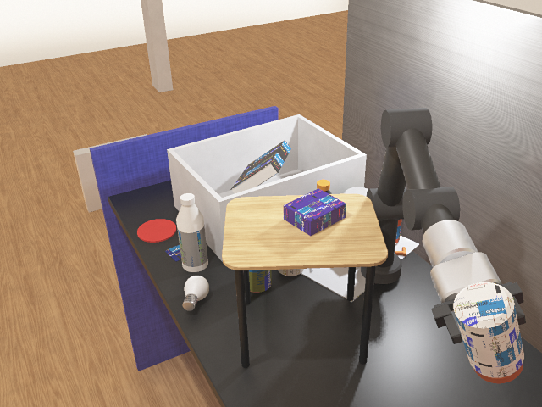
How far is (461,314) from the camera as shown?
0.678 m

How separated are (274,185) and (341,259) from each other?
15.91 inches

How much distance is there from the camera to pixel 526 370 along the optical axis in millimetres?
1018

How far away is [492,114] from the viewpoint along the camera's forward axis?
1.295 metres

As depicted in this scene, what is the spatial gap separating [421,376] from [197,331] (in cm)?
43.3

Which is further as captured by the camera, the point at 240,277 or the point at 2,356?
the point at 2,356

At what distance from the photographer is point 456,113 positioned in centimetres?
139.7

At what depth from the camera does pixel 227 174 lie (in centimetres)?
154.8

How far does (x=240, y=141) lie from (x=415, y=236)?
0.602 metres

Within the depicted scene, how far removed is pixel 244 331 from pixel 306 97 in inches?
133.67

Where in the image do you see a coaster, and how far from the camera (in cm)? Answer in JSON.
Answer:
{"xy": [157, 231], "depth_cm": 141.5}

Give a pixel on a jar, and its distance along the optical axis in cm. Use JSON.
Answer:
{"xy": [490, 331], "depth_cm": 66.0}

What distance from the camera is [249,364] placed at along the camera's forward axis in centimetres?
103.7

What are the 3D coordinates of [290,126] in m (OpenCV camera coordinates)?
(0.054, -0.216, 1.586)

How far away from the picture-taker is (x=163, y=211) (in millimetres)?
1499

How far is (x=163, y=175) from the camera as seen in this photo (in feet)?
5.564

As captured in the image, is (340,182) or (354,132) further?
(354,132)

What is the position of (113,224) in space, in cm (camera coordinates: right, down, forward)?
(-47.1, 6.2, 169.1)

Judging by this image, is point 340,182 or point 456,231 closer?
point 456,231
